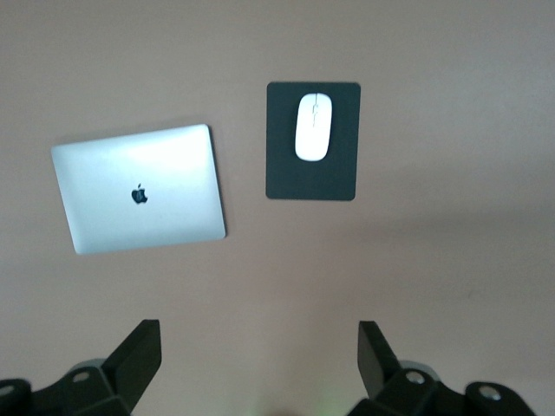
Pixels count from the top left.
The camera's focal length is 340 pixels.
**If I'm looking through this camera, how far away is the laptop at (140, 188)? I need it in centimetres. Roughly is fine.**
63 cm

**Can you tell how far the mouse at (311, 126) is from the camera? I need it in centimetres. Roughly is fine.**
58 cm

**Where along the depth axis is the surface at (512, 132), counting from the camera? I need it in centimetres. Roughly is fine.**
59 cm

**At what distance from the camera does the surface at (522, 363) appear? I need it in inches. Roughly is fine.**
26 in

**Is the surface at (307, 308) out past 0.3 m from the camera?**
yes

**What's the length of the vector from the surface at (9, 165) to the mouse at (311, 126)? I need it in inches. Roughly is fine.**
23 in

